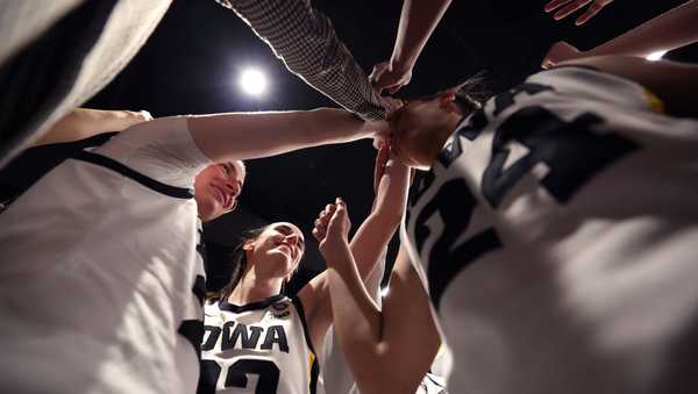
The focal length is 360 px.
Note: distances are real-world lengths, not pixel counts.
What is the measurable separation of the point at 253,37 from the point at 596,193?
227cm

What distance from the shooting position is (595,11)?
1.32 meters

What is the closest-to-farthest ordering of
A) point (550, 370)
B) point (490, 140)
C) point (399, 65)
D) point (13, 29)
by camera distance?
point (13, 29) → point (550, 370) → point (490, 140) → point (399, 65)

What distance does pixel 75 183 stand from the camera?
66 cm

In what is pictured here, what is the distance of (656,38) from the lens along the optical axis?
3.15 ft

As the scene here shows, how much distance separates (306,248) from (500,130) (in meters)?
4.01

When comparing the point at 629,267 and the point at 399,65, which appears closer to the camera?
the point at 629,267

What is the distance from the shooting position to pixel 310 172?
3.49 meters

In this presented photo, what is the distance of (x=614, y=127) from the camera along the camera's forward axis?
1.40ft

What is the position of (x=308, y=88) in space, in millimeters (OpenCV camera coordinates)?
(-294, -793, 2629)

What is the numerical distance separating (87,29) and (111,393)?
45cm

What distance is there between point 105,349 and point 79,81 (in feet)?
1.27

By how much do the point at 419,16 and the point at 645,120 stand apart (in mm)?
767

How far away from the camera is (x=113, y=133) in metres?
0.83

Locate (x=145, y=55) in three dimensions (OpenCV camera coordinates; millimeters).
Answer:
(-1296, -906, 2291)

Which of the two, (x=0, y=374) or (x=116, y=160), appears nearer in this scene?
(x=0, y=374)

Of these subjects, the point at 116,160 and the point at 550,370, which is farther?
the point at 116,160

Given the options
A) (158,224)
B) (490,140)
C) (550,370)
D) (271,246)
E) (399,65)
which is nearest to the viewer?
(550,370)

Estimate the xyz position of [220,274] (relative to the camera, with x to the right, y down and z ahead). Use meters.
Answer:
(-1.58, 0.96, 4.41)

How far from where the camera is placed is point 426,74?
7.90 feet

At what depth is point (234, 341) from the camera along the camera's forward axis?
1.34 m

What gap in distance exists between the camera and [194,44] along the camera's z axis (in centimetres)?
229

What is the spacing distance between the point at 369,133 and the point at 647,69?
0.61 metres
